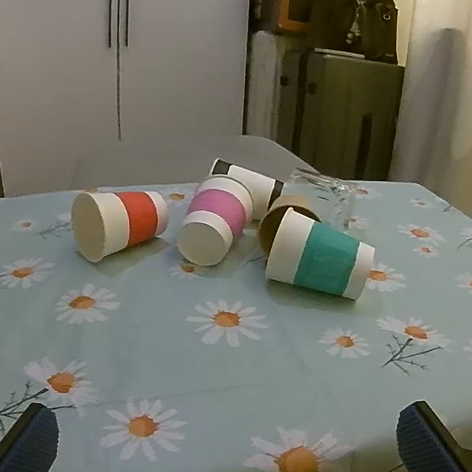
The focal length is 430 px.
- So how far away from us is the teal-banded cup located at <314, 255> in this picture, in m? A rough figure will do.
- 0.38 m.
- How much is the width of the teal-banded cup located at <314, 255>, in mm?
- 60 mm.
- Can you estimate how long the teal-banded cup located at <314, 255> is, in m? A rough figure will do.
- 0.09 m.
